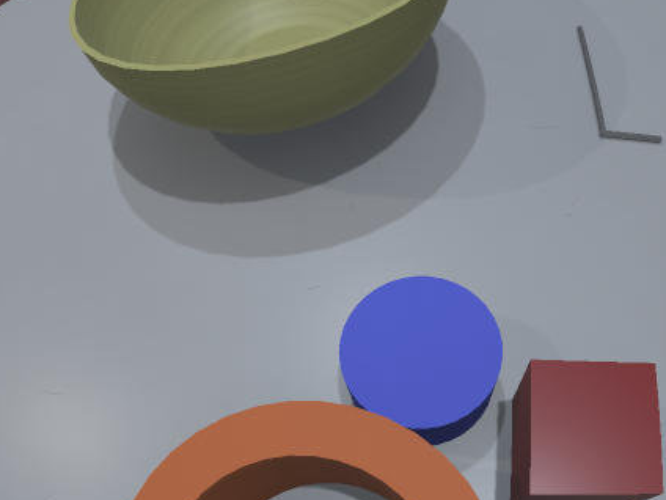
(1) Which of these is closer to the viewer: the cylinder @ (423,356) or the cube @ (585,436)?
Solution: cube
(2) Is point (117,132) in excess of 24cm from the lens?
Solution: Yes
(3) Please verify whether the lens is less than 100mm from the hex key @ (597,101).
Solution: No
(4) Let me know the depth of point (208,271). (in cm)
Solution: 23.9
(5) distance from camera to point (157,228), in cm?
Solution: 25.6
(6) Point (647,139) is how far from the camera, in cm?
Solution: 24.1
